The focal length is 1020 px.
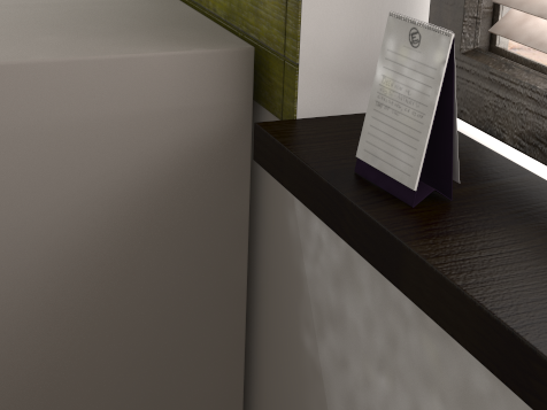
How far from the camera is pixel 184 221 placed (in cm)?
134

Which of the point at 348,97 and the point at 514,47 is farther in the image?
the point at 514,47

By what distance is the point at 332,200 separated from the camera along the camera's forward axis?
1035mm

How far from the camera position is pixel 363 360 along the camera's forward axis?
1.14 m

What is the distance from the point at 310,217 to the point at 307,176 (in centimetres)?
15

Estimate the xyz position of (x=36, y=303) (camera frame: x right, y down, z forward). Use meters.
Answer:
(-0.30, 0.12, 1.30)

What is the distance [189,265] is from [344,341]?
0.91 ft

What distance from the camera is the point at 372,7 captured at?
4.01 ft

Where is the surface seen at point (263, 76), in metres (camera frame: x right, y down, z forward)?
(-0.01, -0.17, 1.31)

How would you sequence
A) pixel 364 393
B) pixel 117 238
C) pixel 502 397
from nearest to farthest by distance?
pixel 502 397, pixel 364 393, pixel 117 238

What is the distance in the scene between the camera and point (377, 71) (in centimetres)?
103

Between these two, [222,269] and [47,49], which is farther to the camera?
[222,269]

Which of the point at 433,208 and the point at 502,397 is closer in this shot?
the point at 502,397

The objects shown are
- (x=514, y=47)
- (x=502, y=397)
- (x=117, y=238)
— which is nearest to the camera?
(x=502, y=397)

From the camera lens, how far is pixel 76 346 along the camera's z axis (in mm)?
1344

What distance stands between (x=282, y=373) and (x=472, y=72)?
0.49m

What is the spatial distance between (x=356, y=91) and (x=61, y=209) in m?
0.39

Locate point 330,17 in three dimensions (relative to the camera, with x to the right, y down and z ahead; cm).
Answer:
(7, -22, 120)

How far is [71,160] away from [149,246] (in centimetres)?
16

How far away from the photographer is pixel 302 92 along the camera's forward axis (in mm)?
1226

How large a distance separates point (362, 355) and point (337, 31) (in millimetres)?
382

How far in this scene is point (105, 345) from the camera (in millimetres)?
1360

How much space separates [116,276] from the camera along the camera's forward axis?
1.33 m
